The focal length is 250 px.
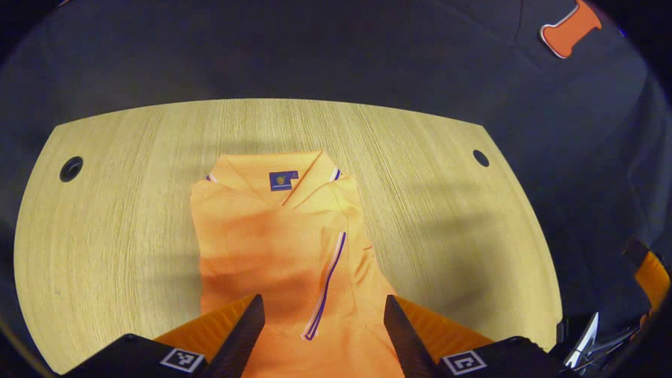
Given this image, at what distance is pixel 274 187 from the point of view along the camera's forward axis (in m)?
0.312

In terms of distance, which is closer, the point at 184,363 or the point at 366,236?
the point at 184,363

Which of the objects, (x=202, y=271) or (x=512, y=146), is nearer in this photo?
(x=202, y=271)

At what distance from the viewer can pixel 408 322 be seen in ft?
0.352

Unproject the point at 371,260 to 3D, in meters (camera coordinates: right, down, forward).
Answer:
(0.045, 0.101, 0.288)

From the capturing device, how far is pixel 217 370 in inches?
2.36

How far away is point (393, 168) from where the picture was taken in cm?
39.7

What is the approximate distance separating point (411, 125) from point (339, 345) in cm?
47.2

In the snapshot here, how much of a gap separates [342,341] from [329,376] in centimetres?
5.1

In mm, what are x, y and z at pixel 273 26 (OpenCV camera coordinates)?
(-89, -284, 282)

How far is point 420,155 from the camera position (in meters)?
0.437

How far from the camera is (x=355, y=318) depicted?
23.9cm

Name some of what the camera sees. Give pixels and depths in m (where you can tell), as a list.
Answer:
- orange polo shirt (295, 264): 0.257 m
- purple-edged cuff (325, 288): 0.251 m
- wooden table (105, 243)

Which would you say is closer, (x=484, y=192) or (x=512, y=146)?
(x=484, y=192)

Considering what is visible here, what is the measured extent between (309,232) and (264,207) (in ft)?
0.216

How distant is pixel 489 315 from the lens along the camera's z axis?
0.278 metres

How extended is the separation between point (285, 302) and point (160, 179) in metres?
0.260

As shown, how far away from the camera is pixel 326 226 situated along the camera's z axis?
11.53 inches
